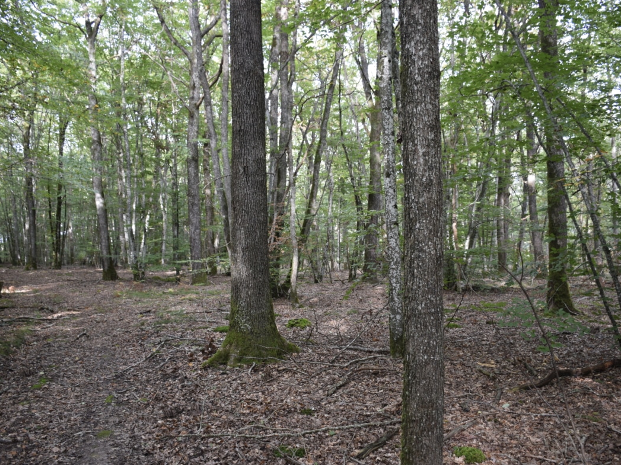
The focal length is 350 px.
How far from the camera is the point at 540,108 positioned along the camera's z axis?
5.39 metres

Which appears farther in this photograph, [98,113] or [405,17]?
[98,113]

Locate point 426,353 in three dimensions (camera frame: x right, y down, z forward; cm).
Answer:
(91, 95, 272)

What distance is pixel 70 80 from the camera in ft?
32.3

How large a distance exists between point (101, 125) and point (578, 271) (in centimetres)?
1532

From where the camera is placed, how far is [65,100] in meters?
11.3

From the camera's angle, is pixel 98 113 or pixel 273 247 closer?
pixel 273 247

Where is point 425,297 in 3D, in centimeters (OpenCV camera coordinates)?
(91, 51, 272)

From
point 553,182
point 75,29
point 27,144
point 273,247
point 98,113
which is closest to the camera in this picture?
point 553,182

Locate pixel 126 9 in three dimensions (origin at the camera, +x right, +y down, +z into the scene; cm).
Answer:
(-883, -1073, 1693)

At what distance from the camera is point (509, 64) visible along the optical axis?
5.54m

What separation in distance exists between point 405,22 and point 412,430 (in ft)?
10.8

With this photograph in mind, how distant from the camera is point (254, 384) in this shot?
17.4ft

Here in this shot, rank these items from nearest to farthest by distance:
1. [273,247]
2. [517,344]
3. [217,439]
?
[217,439] → [517,344] → [273,247]

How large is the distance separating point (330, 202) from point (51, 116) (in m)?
19.7

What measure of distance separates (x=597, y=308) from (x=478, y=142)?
4365 millimetres

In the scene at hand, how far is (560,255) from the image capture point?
15.2ft

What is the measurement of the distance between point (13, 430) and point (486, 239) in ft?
62.2

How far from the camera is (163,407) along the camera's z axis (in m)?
4.82

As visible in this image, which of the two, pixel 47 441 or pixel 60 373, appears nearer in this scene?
pixel 47 441

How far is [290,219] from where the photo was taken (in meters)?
10.3

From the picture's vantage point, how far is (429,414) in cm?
273

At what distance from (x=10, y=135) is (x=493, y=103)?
26973 millimetres
